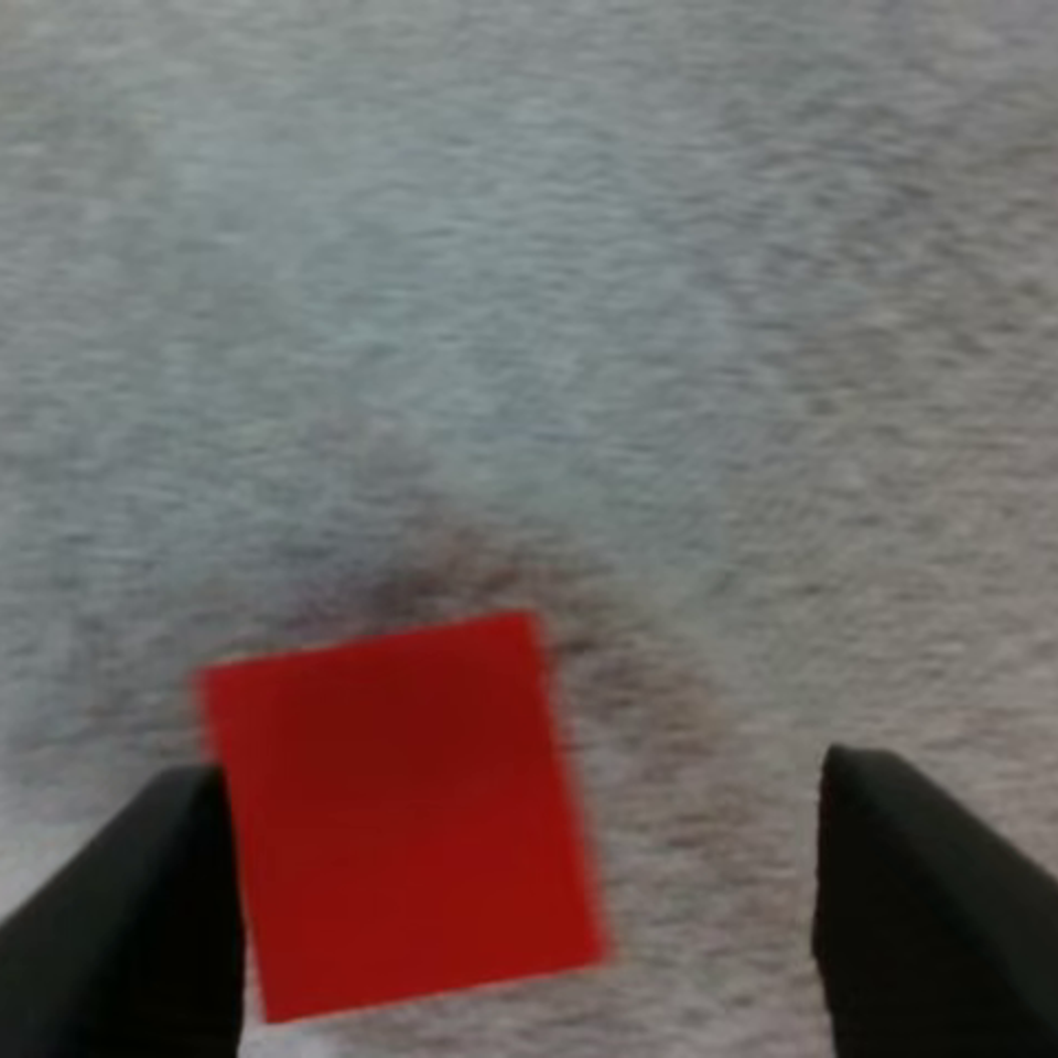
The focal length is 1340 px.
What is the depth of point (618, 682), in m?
0.17
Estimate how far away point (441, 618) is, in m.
0.17
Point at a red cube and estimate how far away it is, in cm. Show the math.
Pixel: (402, 818)
Endpoints: (369, 638), (436, 995)
Apparent size = √((436 − 369)² + (995 − 638)²) = 363 px
True size ≈ 3.5 cm
Depth = focal length × true size / apparent size = 1340 × 3.5 / 363 = 12.9 cm
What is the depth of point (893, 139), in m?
0.17
